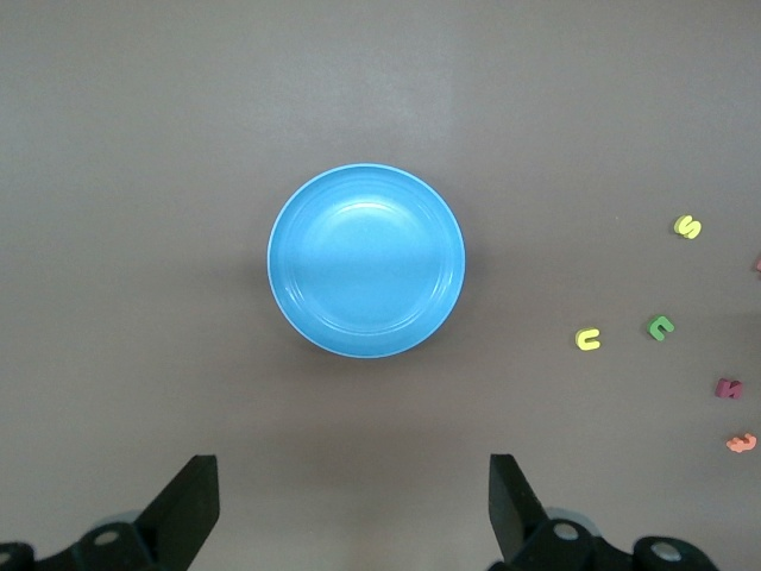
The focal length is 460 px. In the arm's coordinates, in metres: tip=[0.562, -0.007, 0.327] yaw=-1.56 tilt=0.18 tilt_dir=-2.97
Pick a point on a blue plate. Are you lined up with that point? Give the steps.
Blue plate: at (365, 255)
Where the gripper would land: (364, 267)
Gap right in the image ~ 0.001 m
Gap up in the image ~ 0.013 m
Image right, in the arm's axes = (cos(yaw), sin(yaw)) = (cos(-1.56), sin(-1.56)) = (0.011, -1.000)
Image up, in the arm's axes = (-sin(yaw), cos(yaw)) = (1.000, 0.011)
Move = gap right * image right + gap up * image up = 0.001 * (0.011, -1.000) + 0.013 * (1.000, 0.011) = (0.013, -0.001) m
New position = tip + move = (0.562, -0.007) + (0.013, -0.001) = (0.575, -0.008) m
Length of the move = sqrt(0.013**2 + (-0.001)**2) = 0.013 m
Lined up (within 0.02 m)? 0.013 < 0.02, so yes
